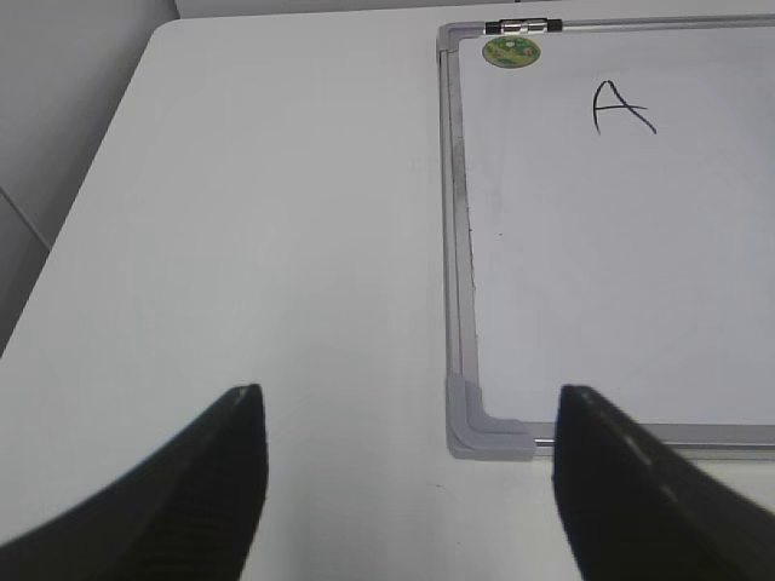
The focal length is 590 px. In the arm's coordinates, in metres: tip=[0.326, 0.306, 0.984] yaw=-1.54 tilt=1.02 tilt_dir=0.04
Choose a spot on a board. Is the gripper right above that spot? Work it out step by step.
Board: at (606, 268)
Going straight down, the gripper lands: below the image
Offset right in the image ≈ 0.150 m
Offset up in the image ≈ 0.217 m
Image right, in the arm's axes = (cos(yaw), sin(yaw)) = (cos(-1.54), sin(-1.54)) = (0.031, -1.000)
Image up, in the arm's axes = (-sin(yaw), cos(yaw)) = (1.000, 0.031)
Move = offset right * image right + offset up * image up = 0.150 * (0.031, -1.000) + 0.217 * (1.000, 0.031) = (0.222, -0.143) m
Goal = tip + move = (0.326, 0.306) + (0.222, -0.143) = (0.548, 0.163) m
Distance to move = sqrt(0.222^2 + (-0.143)^2) = 0.264 m
Lined up (within 0.02 m)? 0.264 >= 0.02, so no
